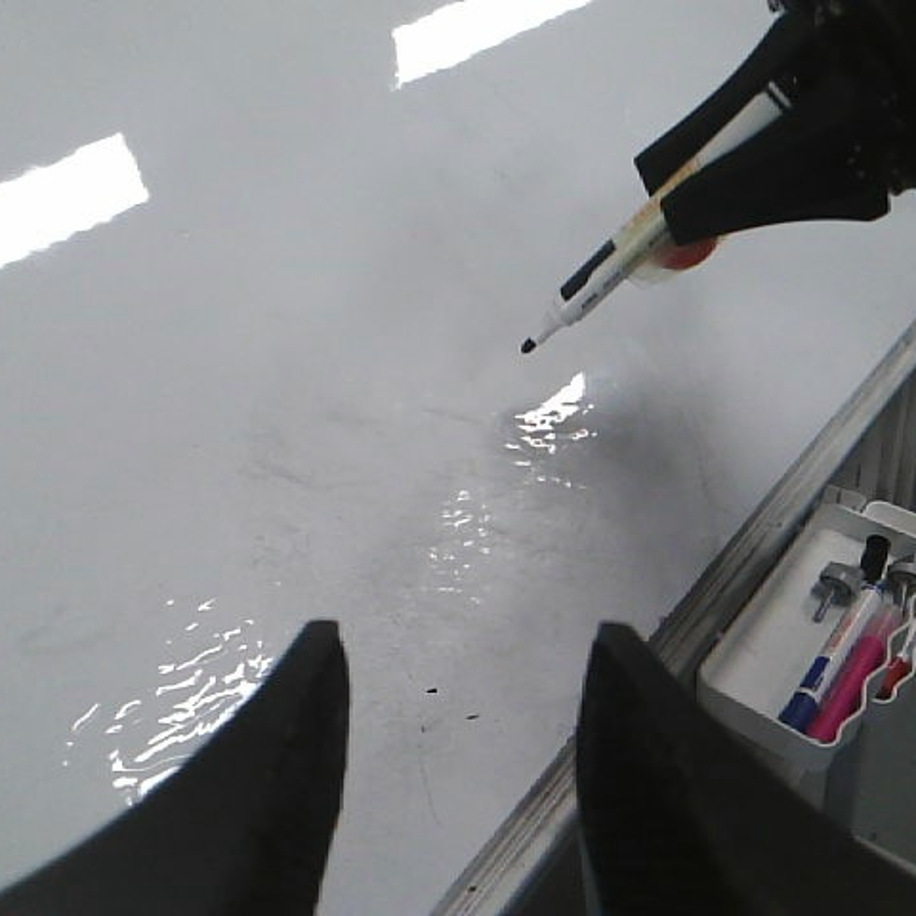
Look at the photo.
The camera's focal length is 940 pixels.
Q: The board at pixel (x=140, y=384) is on the left or the right of the end effector? Format: JSON
A: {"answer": "left"}
Q: Robot, how far forward along the tool axis is the marker at pixel (x=607, y=279) from your fingertips, in mm? No need to be exact. Format: JSON
A: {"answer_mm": 261}
Q: On which side, left or right, of the fingers is the marker at pixel (x=607, y=279)? Format: JSON
A: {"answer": "right"}
